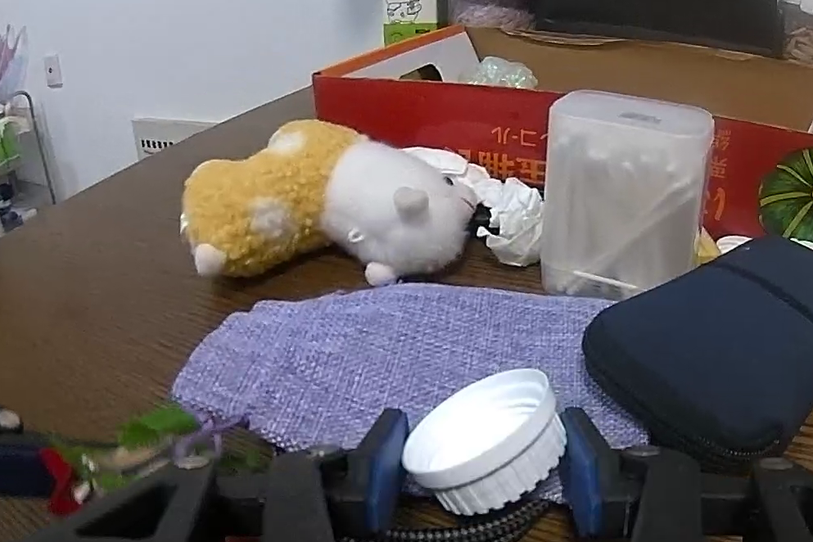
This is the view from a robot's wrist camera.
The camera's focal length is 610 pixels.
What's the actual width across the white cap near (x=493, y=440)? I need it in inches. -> 1.3 inches
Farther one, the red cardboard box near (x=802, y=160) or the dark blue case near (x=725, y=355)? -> the red cardboard box
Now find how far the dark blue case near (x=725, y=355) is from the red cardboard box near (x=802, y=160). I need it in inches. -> 5.6 inches
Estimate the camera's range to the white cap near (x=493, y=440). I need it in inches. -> 4.8 inches
